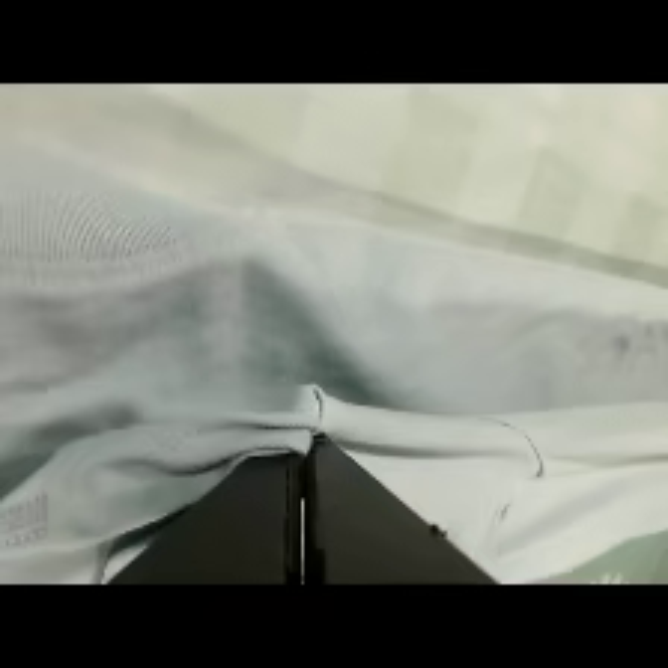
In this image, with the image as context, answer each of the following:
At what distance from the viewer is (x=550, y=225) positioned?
12.19 inches

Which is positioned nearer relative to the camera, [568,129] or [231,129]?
[231,129]

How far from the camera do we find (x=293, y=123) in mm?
216

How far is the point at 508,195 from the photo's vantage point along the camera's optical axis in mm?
286

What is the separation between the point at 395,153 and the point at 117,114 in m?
0.098

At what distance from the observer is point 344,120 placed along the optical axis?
0.227m

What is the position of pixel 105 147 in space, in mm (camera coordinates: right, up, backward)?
(-53, 51, -184)

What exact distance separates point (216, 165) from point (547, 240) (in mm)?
169

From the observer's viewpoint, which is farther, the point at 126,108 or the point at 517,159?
the point at 517,159

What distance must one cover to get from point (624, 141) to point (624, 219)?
0.039m

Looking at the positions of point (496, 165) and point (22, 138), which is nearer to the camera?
point (22, 138)

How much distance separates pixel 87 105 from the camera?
17.9cm

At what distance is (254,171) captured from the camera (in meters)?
0.213

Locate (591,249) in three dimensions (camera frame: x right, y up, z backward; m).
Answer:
(0.131, 0.045, -0.334)

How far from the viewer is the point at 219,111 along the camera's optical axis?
0.200m

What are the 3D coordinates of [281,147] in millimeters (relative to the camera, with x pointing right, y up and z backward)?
(-9, 60, -216)

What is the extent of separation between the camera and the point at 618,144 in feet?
1.047

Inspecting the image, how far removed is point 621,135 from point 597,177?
0.021m

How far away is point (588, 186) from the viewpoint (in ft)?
1.038

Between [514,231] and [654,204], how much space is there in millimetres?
105
